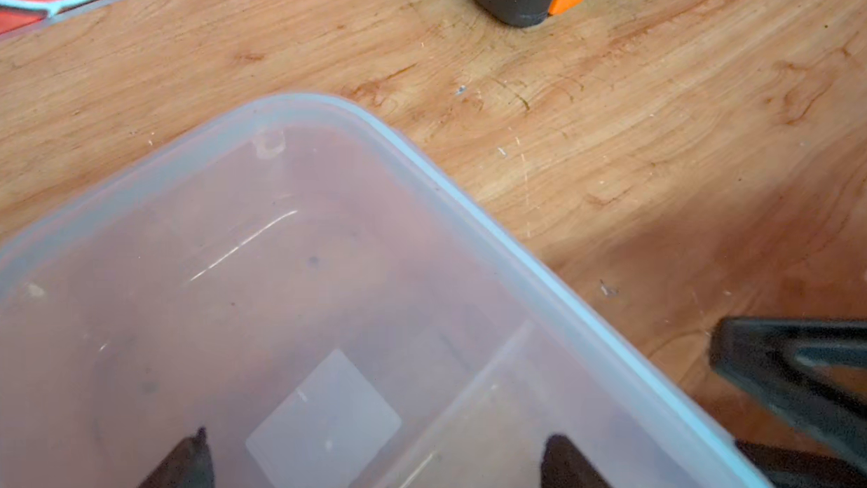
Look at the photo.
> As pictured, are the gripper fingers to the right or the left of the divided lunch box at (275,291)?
right
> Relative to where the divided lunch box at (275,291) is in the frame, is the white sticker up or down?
down
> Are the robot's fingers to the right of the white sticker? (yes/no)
yes
